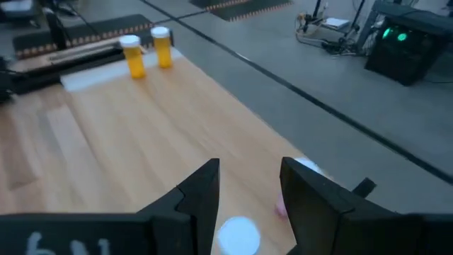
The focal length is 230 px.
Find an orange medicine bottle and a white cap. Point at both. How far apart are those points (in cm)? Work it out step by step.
Orange medicine bottle: at (129, 41), depth: about 32.0 cm
White cap: at (159, 31), depth: about 34.8 cm
Gap in the image plane: about 4.2 cm
Depth gap = 34.8 - 32.0 = 2.8 cm
Straight-line distance = sqrt(gap in the image plane^2 + depth gap^2) = sqrt(4.2^2 + 2.8^2) = 5.0 cm
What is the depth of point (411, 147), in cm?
158.9
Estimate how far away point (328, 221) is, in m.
0.063
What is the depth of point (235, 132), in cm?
28.3
